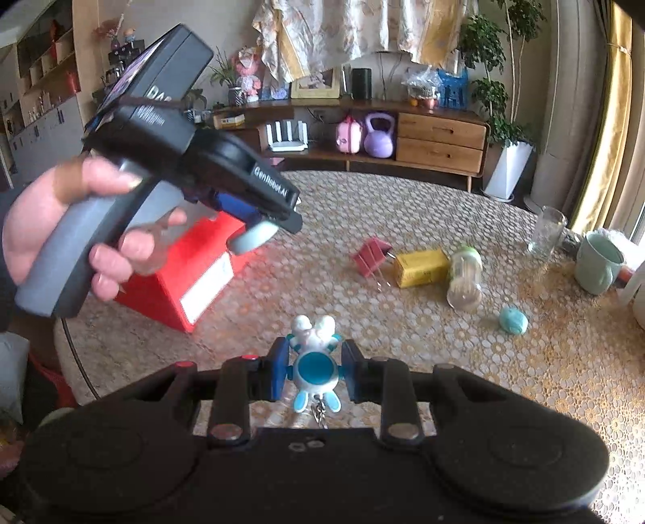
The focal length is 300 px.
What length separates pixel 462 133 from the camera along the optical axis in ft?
4.528

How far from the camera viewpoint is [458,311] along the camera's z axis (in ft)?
1.122

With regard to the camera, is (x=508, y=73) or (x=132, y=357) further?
(x=508, y=73)

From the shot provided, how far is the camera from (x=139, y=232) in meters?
0.158

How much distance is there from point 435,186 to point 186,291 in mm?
554

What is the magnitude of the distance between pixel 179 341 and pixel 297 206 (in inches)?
13.38

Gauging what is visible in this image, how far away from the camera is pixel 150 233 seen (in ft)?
0.547

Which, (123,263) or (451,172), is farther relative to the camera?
(451,172)

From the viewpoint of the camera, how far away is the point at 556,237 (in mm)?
373

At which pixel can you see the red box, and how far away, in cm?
(177,278), 30.0 cm

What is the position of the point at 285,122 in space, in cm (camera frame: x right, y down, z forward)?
(-20.5, -100.8, 178.9)

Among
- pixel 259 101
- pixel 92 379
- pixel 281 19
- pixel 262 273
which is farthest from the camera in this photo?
pixel 259 101

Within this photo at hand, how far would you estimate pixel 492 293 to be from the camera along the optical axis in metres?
0.362

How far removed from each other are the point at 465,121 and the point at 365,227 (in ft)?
4.410

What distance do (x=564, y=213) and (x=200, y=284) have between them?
1861 mm

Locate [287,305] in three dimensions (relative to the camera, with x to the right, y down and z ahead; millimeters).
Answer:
(-36, 37, 366)

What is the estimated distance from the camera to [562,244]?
0.430 meters

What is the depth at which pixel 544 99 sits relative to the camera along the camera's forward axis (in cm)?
115.9
